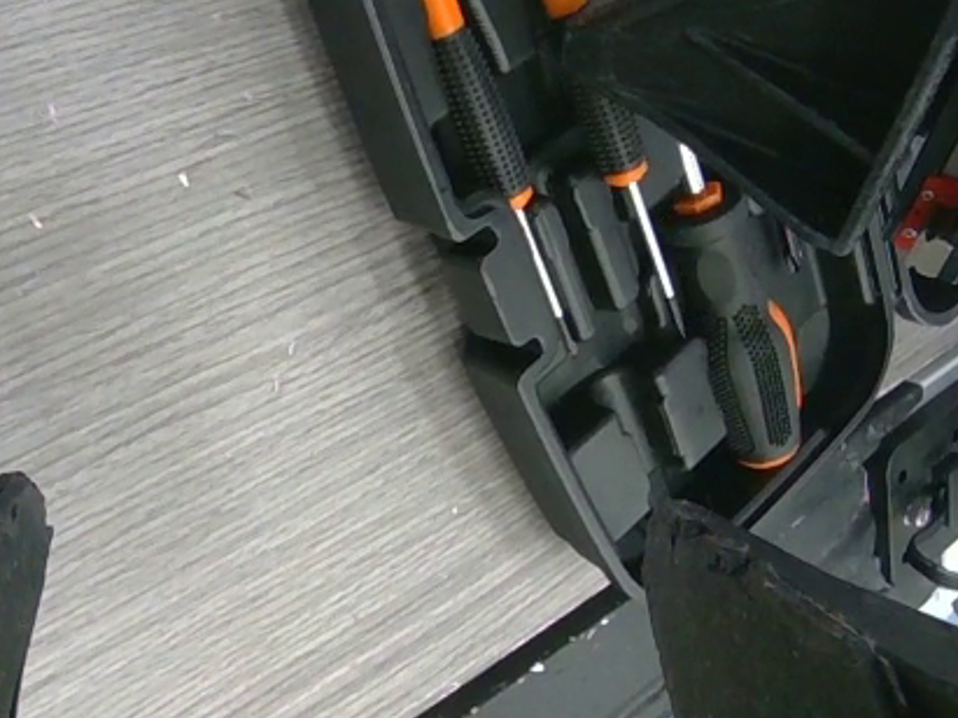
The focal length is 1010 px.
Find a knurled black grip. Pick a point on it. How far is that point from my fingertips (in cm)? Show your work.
Where the fingertips would meet: at (342, 514), depth ≈ 14.9 cm
Knurled black grip: at (490, 143), depth ≈ 24.0 cm
Forward = object depth - fingertip depth = 24.0 - 14.9 = 9.1 cm
Right of the fingertips ≈ 3.3 cm
Down from the fingertips ≈ -7.7 cm
Straight-line distance = √(forward² + right² + down²) = √(9.1² + 3.3² + (-7.7)²) = 12.4 cm
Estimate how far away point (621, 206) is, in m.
0.27
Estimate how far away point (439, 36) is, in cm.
22.9
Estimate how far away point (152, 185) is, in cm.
22.5
